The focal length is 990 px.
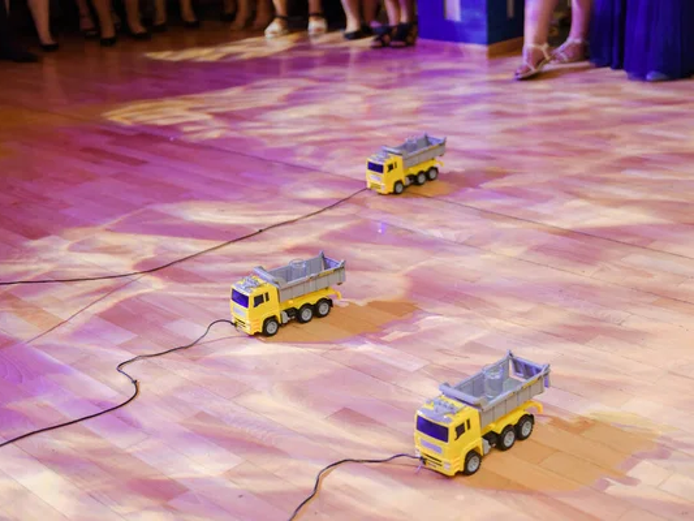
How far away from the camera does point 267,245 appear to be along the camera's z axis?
9.43 ft

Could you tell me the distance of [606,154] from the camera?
3.46 metres

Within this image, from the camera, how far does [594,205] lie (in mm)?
3015

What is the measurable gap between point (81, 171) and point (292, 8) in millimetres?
3084

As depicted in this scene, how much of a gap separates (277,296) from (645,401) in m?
0.86

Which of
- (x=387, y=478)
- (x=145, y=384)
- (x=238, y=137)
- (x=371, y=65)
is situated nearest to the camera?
(x=387, y=478)

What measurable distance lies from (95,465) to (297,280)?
0.67 meters

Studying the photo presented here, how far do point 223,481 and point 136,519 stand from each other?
173 millimetres

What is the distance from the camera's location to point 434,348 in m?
2.25

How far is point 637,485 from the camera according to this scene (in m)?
1.74

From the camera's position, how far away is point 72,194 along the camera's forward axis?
11.3 feet

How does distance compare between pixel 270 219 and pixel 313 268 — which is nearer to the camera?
pixel 313 268

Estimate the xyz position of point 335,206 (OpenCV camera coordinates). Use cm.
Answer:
(-4, -17, 315)

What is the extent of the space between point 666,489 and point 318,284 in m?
0.99

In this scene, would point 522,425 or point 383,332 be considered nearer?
point 522,425

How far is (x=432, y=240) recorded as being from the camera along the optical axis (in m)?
2.85

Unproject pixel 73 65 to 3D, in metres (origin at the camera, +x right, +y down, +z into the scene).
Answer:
(-1.51, -1.07, 5.49)

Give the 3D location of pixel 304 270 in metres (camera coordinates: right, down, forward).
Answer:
(-0.11, 0.02, 2.46)

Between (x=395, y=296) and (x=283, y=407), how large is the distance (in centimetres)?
55

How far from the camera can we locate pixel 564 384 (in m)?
2.06

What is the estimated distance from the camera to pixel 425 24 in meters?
5.25

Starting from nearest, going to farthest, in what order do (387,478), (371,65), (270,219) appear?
1. (387,478)
2. (270,219)
3. (371,65)
